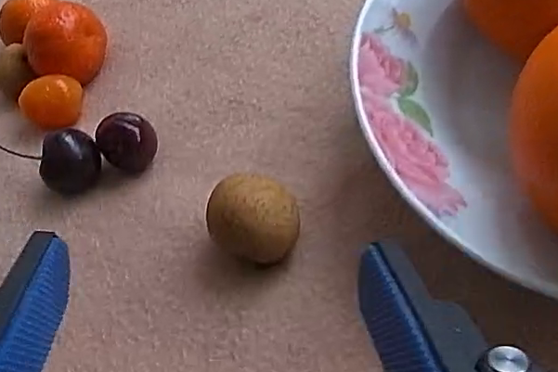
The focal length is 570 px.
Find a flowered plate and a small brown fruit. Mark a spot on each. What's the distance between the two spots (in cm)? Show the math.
Flowered plate: at (433, 90), depth ≈ 18.6 cm
Small brown fruit: at (252, 216), depth ≈ 16.5 cm
Offset in the image plane ≈ 7.5 cm
Depth offset = 18.6 − 16.5 = 2.1 cm
Straight-line distance = √(offset in the image plane² + depth offset²) = √(7.5² + 2.1²) = 7.8 cm
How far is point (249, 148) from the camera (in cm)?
21.2
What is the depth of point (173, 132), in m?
0.229
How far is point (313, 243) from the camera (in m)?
0.176
